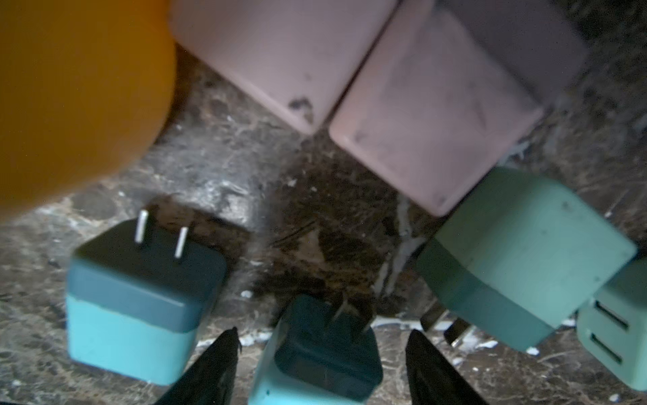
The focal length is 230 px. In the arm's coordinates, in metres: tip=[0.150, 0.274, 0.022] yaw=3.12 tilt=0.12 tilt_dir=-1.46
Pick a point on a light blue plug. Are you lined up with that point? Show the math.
Light blue plug: pixel (315, 358)
Where the gripper would land: (321, 335)
Offset right in the image ≈ -0.002 m
Offset up in the image ≈ 0.004 m
Image right, in the arm's axes = (cos(yaw), sin(yaw)) = (cos(3.12), sin(3.12)) = (-1.000, 0.022)
Image up, in the arm's axes = (-sin(yaw), cos(yaw)) = (-0.022, -1.000)
Move = offset right × image right + offset up × image up = -0.002 × (-1.000, 0.022) + 0.004 × (-0.022, -1.000) = (0.002, -0.004) m
Target = tip + move = (0.150, 0.274) + (0.002, -0.004) = (0.152, 0.270) m
Distance to move = √(0.002² + (-0.004)²) = 0.004 m
Lined up (within 0.02 m)? 0.004 < 0.02, so yes
